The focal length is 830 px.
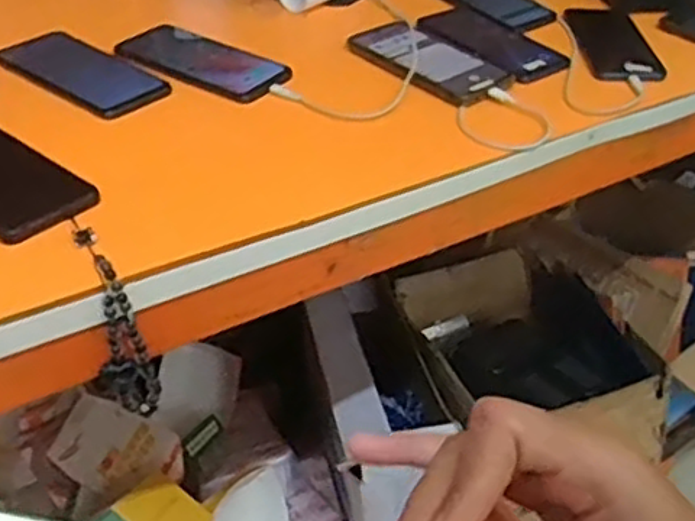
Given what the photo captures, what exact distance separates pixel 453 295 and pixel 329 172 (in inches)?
26.14

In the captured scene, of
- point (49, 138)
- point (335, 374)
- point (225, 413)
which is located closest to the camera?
point (49, 138)

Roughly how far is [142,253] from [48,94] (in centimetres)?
23.2

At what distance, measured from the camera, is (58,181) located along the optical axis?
2.124 ft

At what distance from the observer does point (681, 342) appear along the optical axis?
4.180ft

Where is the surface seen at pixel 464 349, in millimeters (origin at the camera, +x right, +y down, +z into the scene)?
(160, 121, 1124)

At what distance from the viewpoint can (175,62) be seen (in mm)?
790

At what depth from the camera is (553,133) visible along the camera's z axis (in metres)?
0.737

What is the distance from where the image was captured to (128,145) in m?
0.685

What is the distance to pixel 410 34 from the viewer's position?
2.794ft

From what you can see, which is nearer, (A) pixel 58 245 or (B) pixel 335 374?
(A) pixel 58 245

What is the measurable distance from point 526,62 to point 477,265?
54.7 centimetres

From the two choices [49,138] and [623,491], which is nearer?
[623,491]

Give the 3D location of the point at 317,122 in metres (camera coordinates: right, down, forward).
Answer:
(-0.026, -0.123, 0.735)

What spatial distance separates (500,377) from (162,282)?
2.040 ft

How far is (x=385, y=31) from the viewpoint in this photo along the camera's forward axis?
876 millimetres

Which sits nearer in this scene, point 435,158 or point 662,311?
point 435,158

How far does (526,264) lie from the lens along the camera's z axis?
135.0 centimetres

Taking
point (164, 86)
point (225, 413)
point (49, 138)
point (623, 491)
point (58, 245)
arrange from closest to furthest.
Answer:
point (623, 491) → point (58, 245) → point (49, 138) → point (164, 86) → point (225, 413)

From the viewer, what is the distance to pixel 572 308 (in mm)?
1202

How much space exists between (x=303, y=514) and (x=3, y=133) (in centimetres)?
71.1

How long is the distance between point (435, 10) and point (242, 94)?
0.291 meters

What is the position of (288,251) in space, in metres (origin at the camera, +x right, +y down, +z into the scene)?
(-0.043, -0.007, 0.624)
